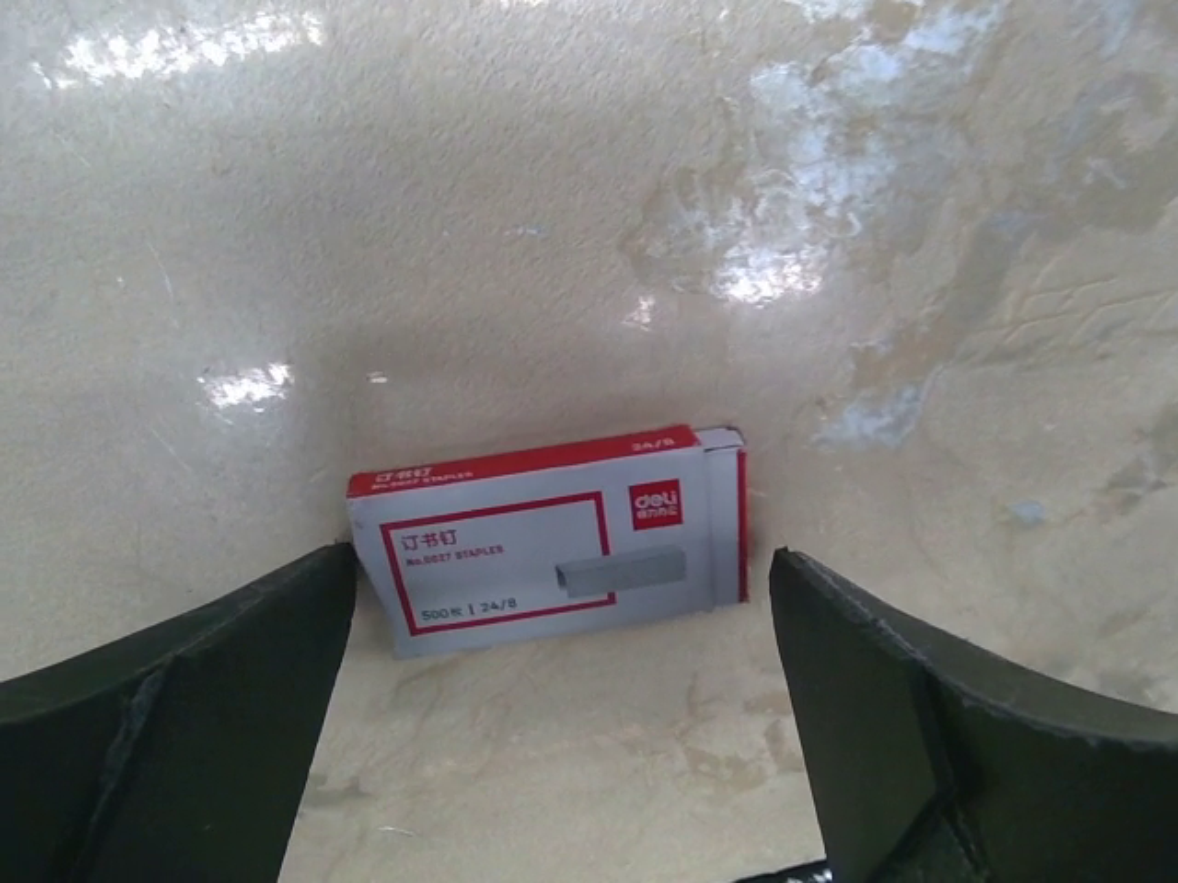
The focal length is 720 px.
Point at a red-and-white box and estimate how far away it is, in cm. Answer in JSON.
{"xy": [595, 534], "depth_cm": 14.1}
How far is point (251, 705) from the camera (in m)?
0.104
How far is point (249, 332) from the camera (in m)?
0.129
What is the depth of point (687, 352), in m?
0.139
